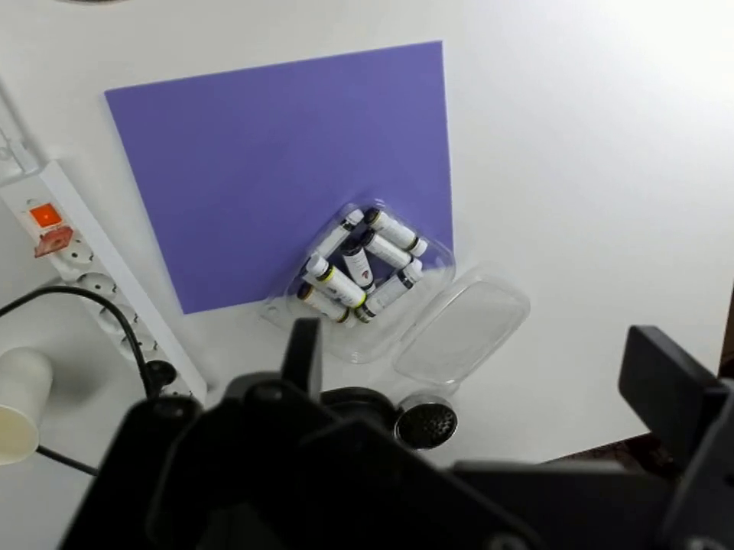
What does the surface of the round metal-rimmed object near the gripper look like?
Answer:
Its dark face is dotted with small, light specks or holes inside a shiny rim.
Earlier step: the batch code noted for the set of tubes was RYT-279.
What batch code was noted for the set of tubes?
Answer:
RYT-279
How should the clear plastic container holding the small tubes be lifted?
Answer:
Gently, keeping it level
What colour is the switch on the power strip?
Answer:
Orange-red
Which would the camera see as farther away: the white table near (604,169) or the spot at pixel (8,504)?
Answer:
spot at pixel (8,504)
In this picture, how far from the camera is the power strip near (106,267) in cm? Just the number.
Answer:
57.0
